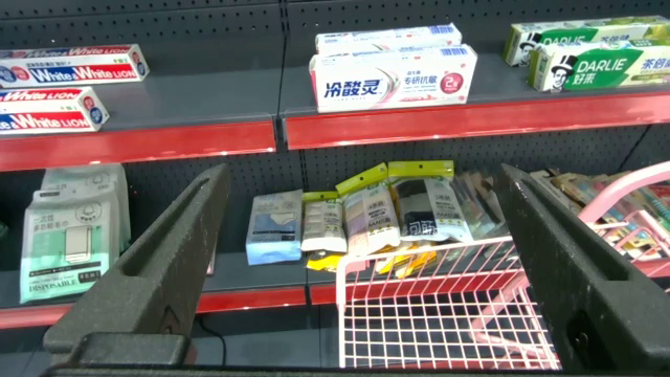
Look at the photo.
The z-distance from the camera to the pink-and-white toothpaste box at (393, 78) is 0.402 metres.
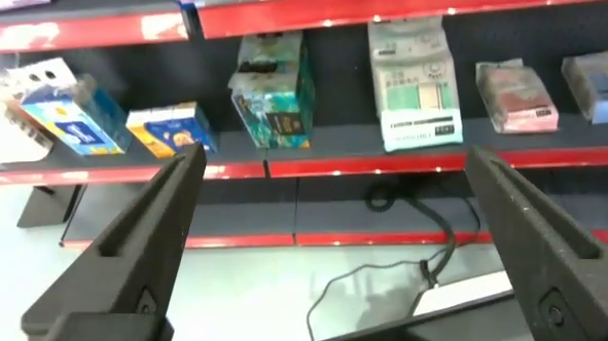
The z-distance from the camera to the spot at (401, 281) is 1.098 metres.
